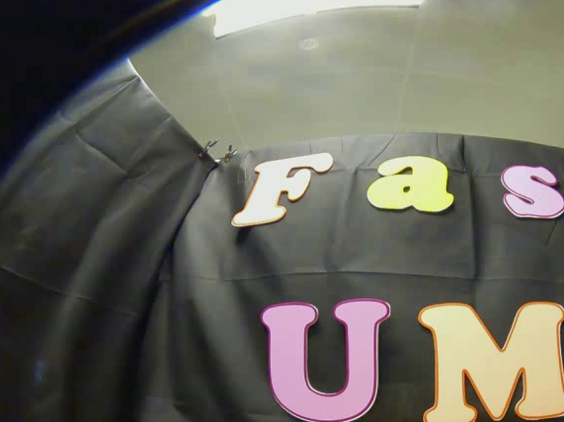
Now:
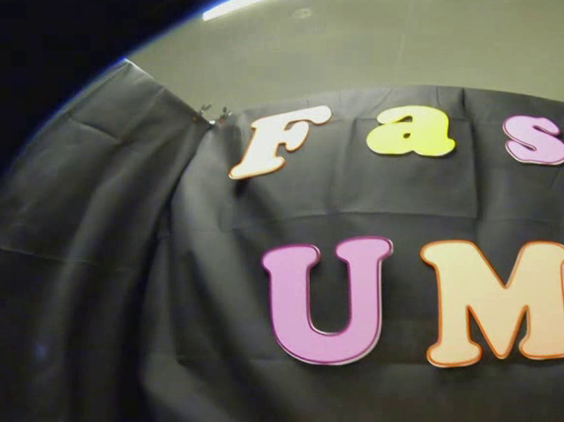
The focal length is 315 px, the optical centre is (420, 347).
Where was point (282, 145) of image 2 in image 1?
[284, 193]
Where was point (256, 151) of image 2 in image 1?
[258, 198]
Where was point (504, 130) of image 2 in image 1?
[502, 182]
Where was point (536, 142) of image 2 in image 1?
[534, 194]
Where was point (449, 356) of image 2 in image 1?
[445, 419]
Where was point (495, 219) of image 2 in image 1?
[492, 279]
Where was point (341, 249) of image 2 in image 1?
[339, 311]
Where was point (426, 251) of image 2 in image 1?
[423, 315]
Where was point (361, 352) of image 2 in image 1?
[357, 413]
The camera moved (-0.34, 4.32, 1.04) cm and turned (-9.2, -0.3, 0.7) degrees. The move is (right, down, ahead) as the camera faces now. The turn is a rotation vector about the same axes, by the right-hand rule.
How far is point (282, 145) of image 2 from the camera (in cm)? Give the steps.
Match in image 1: (284, 193)
Lens distortion: too large to triangulate
Depth by eye: about 71.9 cm
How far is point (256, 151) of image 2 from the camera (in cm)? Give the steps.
Match in image 1: (258, 198)
Lens distortion: too large to triangulate
Depth by eye: about 71.0 cm
